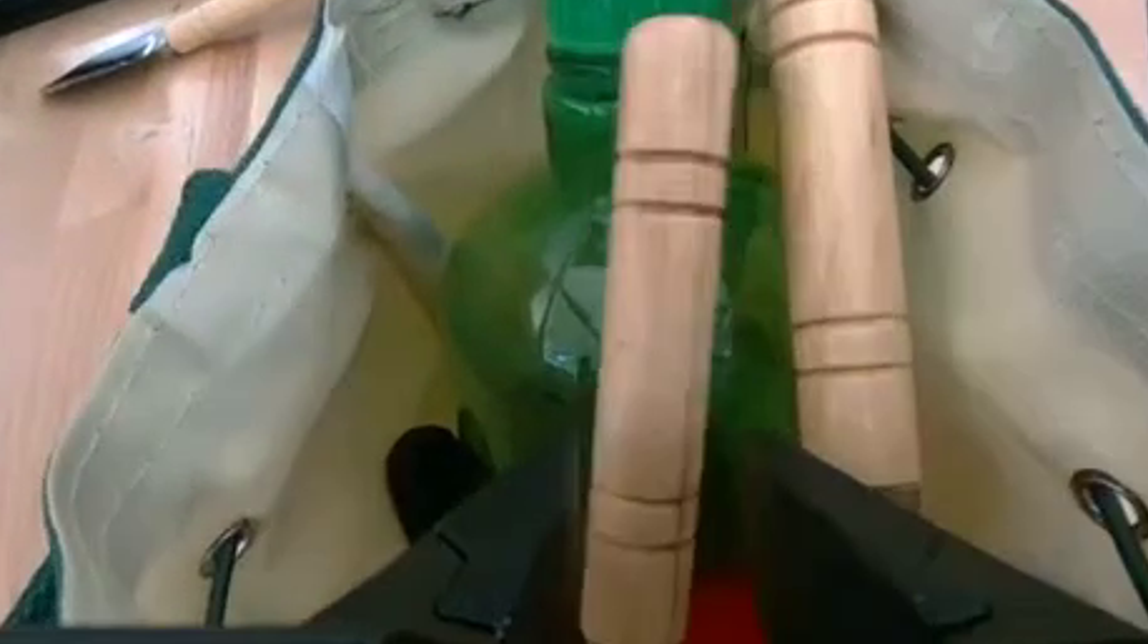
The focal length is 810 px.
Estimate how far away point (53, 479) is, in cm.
9.1
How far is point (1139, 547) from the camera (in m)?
0.084
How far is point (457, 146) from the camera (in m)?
0.155
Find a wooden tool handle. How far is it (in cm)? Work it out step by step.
Pixel: (840, 221)
Edges: (786, 196), (893, 187)
Size in pixels = √((893 − 786)² + (196 − 187)²) = 107 px
Physical size ≈ 1.5 cm
Distance = focal length × physical size ÷ size in pixels = 810 × 1.5 ÷ 107 = 11.4 cm
